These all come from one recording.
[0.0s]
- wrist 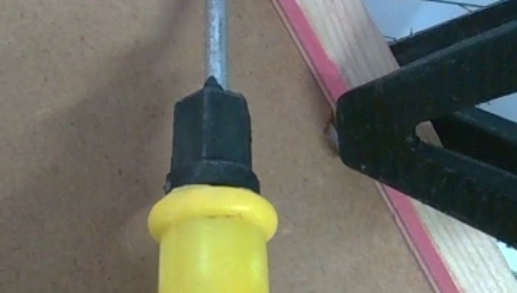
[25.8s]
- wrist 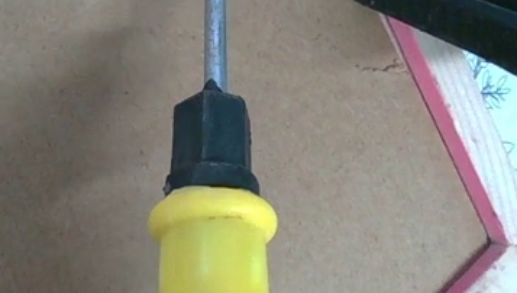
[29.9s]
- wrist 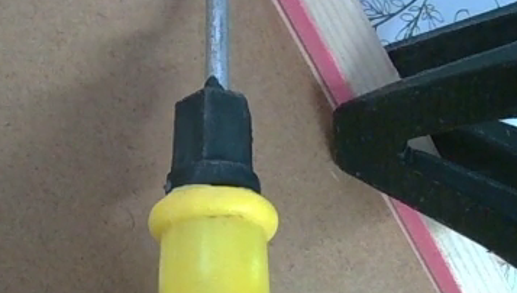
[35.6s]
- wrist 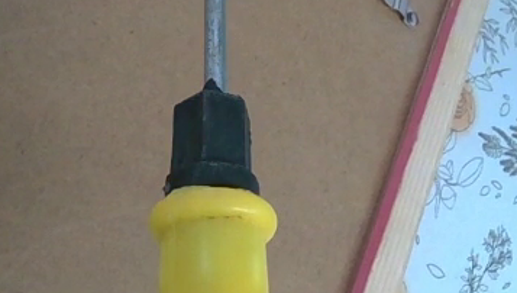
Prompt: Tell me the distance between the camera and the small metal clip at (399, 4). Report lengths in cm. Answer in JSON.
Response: {"value_cm": 25.8}

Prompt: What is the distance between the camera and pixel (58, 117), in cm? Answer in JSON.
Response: {"value_cm": 17.3}

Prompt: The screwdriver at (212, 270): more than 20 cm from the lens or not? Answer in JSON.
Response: {"value": false}

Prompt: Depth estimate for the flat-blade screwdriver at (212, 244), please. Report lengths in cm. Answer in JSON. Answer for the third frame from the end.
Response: {"value_cm": 8.5}

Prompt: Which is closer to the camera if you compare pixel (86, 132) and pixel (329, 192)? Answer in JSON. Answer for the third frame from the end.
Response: {"value": "pixel (86, 132)"}

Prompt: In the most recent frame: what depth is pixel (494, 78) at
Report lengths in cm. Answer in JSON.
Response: {"value_cm": 29.3}

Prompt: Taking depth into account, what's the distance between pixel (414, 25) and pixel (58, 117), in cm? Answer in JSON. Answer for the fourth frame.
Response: {"value_cm": 15.5}

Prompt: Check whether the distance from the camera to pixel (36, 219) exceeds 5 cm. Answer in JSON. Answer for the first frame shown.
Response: {"value": true}

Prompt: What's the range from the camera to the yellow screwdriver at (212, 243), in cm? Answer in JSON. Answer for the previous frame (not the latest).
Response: {"value_cm": 8.5}

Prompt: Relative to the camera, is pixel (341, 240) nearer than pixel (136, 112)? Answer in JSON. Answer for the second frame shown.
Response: {"value": false}

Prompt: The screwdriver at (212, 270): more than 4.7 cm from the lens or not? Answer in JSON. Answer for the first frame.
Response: {"value": true}

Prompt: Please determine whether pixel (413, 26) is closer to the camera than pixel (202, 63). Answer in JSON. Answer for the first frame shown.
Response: {"value": false}

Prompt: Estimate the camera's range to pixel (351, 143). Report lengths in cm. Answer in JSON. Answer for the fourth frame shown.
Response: {"value_cm": 22.9}

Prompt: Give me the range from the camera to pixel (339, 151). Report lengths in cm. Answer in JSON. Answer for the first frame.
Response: {"value_cm": 12.9}

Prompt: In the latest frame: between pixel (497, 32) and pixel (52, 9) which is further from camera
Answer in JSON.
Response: {"value": "pixel (497, 32)"}

